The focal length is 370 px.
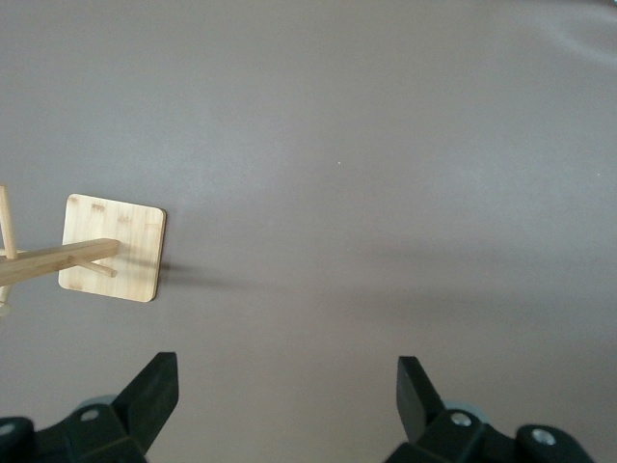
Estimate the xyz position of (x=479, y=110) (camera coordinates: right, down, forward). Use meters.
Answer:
(0.277, -0.206, 0.612)

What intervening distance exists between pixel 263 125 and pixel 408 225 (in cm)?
29.1

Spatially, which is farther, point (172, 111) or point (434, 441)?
point (172, 111)

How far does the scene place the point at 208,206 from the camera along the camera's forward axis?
0.623m

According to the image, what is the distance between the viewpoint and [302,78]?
606 mm

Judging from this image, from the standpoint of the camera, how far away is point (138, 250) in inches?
24.44

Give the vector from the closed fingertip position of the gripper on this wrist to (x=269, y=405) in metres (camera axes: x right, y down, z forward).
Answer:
(-0.063, 0.235, 0.487)

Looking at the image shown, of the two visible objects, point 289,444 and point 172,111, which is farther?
point 289,444

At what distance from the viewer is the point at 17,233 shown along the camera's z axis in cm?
62.5

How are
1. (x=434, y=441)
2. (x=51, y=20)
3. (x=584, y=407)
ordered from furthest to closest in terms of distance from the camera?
(x=584, y=407)
(x=51, y=20)
(x=434, y=441)

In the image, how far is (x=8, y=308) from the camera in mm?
324

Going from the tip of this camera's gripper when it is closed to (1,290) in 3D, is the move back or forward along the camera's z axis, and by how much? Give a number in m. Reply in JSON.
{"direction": "forward", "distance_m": 0.227}

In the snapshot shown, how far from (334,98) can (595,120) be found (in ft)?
1.426

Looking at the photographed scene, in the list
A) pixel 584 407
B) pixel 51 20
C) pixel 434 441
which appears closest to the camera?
pixel 434 441

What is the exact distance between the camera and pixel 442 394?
2.131 ft

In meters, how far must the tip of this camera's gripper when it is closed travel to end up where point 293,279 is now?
0.469

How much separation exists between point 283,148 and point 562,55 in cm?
48.0

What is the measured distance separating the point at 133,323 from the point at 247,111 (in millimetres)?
408

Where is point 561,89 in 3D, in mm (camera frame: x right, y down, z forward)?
(412, -241, 610)

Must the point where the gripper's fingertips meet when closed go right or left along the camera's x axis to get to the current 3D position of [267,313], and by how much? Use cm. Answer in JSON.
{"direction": "left", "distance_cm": 6.5}

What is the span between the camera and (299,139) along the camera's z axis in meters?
0.614

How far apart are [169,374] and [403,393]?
0.091 meters

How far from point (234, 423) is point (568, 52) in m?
0.840

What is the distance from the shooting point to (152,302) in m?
0.636

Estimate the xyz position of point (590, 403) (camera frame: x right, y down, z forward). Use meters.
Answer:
(0.491, 0.296, 0.653)

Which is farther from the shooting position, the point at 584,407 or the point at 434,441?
the point at 584,407

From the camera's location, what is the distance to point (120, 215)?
615 mm
